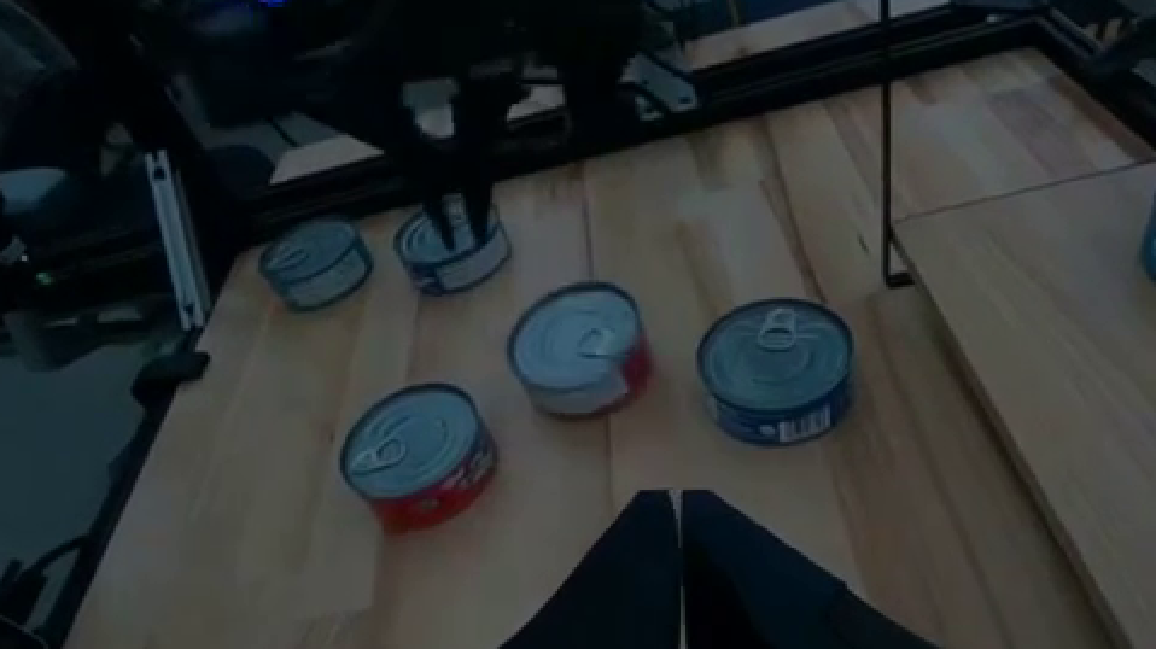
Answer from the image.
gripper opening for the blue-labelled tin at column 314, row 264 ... 7.8 cm
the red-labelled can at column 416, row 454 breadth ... 7.9 cm
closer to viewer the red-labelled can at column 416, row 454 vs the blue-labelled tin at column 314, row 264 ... the red-labelled can
